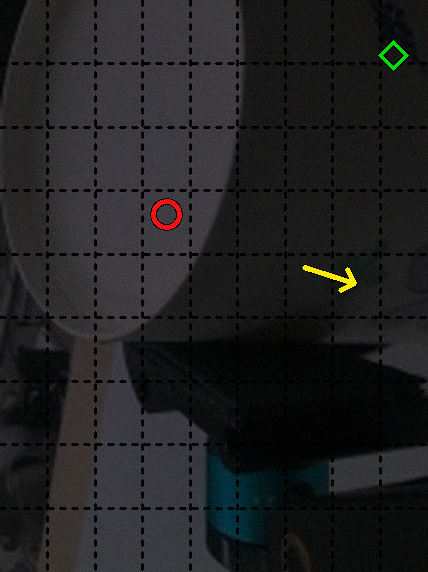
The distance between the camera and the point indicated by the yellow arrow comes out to 7.0 centimeters.
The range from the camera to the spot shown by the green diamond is 6.2 centimeters.
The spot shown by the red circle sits 6.7 centimeters from the camera.
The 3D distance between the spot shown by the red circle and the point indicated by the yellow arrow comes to 2.1 centimeters.
